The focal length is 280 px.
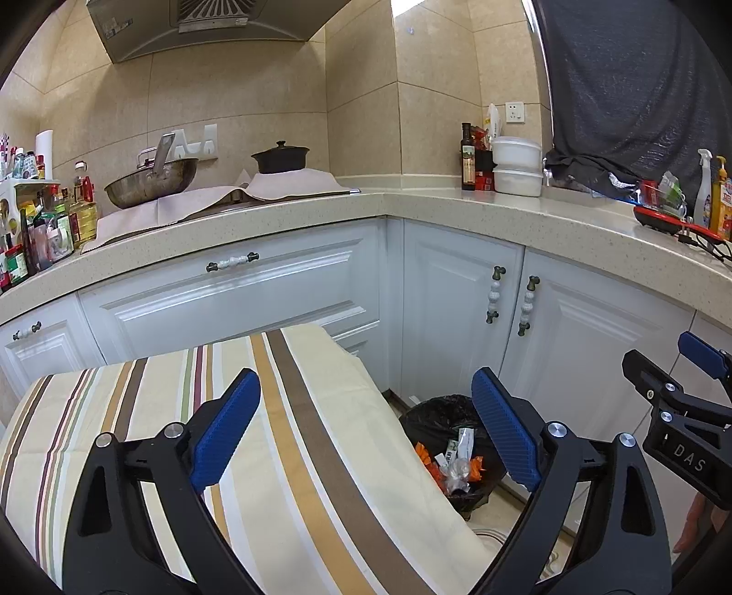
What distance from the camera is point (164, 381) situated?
14.24 inches

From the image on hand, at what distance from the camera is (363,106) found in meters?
0.855

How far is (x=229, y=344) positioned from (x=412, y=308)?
0.490 meters

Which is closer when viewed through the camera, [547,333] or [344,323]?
[547,333]

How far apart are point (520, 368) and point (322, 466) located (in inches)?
17.56

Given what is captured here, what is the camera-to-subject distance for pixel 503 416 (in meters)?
0.081

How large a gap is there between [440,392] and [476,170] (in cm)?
72.4

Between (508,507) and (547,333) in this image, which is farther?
(508,507)

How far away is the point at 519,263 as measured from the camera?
45.9cm

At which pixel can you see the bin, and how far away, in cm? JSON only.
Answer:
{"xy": [439, 412], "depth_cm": 62.7}

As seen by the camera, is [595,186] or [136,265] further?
[595,186]

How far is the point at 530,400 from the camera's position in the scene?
0.496 metres

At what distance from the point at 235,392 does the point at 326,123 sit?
1292 millimetres

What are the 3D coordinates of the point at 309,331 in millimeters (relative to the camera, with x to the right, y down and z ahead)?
(-105, 66, 510)

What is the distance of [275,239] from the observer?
0.595 m

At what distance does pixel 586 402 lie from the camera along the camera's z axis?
0.378 meters

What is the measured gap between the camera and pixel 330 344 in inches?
18.43

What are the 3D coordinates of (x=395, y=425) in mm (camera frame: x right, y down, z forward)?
(33, 153, 308)

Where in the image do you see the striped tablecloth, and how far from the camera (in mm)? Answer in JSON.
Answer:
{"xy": [137, 412], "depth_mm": 290}
